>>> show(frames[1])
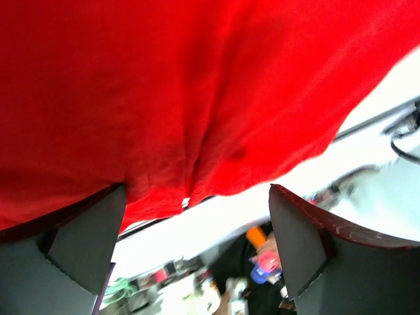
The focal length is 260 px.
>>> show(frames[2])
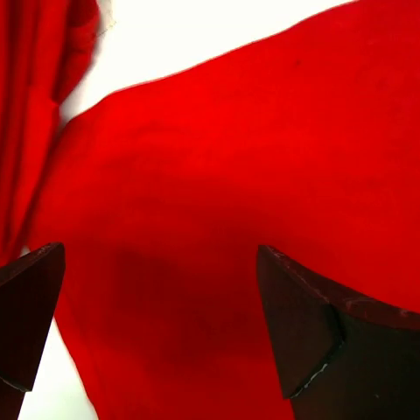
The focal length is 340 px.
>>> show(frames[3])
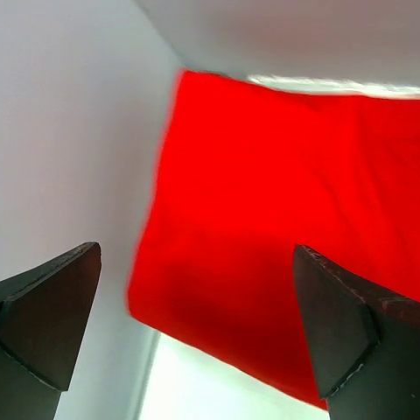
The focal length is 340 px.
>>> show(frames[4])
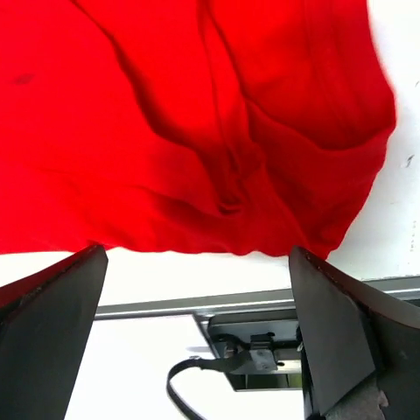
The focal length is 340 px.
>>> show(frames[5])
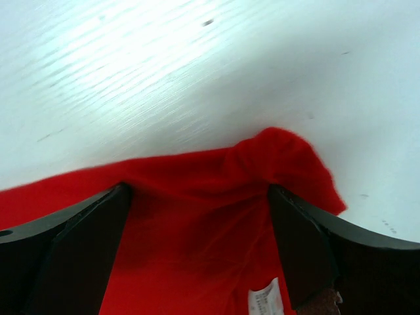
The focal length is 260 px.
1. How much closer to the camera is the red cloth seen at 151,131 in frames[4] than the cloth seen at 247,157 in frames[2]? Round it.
0.03 m
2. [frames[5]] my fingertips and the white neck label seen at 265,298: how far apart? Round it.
about 0.09 m
